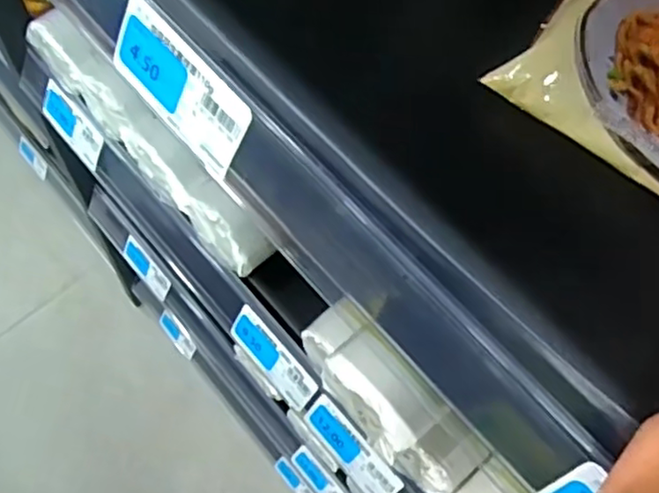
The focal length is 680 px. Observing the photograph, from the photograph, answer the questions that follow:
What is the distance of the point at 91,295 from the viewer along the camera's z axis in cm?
112.7

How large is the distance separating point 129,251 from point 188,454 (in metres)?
0.449

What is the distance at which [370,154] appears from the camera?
0.254 meters

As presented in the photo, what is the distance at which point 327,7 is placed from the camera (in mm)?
300

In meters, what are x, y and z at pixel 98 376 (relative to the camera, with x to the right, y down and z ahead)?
(-0.390, 0.219, 1.133)

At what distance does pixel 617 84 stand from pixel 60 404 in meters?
1.101

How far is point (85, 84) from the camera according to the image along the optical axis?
511 millimetres

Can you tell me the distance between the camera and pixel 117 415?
1.112 metres

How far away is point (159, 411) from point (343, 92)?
0.944 m

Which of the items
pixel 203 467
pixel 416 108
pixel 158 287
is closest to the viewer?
pixel 416 108

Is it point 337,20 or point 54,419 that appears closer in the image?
point 337,20

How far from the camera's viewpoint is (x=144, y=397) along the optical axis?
1111 millimetres

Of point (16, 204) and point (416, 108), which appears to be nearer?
point (416, 108)

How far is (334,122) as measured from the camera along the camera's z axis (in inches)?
10.12

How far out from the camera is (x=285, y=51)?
274 millimetres

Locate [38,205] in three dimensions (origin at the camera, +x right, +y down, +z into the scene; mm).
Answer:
(-487, -69, 1115)

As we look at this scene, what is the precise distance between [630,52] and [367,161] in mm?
99

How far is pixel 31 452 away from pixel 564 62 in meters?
1.117

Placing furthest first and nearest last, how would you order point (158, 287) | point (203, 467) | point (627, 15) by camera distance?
point (203, 467) → point (158, 287) → point (627, 15)

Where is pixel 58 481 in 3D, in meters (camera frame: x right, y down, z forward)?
(-0.444, 0.384, 1.100)

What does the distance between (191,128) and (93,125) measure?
0.962 ft

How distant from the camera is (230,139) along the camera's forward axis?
0.891 feet

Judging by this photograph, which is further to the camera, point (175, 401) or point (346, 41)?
point (175, 401)
